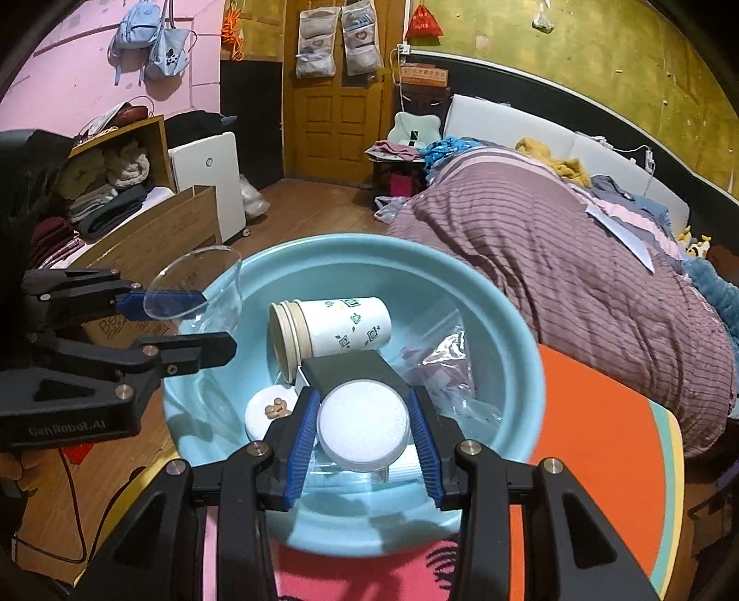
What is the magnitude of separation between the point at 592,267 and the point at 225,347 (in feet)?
1.978

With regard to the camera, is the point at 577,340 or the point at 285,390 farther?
the point at 577,340

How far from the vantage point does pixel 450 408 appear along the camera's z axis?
0.185m

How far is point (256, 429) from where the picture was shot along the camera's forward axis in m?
0.195

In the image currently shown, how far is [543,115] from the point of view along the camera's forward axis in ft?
4.239

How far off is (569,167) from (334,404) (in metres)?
1.722

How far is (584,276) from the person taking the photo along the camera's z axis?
425 millimetres

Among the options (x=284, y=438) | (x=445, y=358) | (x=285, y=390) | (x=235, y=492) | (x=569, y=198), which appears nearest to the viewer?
(x=235, y=492)

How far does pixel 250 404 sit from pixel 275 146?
8.357 feet

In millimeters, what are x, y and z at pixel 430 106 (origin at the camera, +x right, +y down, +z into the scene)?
(459, -1486, 1543)

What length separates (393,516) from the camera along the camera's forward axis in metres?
0.113

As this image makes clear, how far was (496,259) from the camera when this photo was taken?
0.467 meters

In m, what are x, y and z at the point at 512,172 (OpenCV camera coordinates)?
(0.357, -0.353, 0.553)

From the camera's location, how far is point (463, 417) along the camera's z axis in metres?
0.175

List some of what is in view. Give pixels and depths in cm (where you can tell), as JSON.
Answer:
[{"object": "light blue basin", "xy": [517, 333], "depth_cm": 19.3}, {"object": "small white dish", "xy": [261, 416], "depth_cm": 20.3}, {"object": "round white lid", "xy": [364, 426], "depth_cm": 10.5}, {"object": "patterned paper cup", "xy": [342, 326], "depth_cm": 23.8}, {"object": "clear plastic bag", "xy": [444, 365]}, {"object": "dark box", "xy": [356, 368], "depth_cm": 22.0}]

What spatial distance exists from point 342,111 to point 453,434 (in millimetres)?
2405

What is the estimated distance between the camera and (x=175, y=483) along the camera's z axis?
5.5 centimetres

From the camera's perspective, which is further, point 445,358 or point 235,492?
point 445,358
